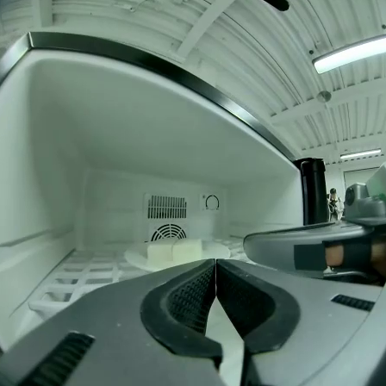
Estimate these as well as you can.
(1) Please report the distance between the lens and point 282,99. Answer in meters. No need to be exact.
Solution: Somewhere near 2.31 m.
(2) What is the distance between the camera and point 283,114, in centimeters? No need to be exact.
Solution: The camera is 267 cm from point 283,114.
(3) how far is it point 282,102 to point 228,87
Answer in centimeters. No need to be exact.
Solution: My estimate is 155 cm.
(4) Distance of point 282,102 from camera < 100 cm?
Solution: No.
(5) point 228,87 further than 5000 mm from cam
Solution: No.
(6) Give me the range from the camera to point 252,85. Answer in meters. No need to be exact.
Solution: Roughly 2.17 m.
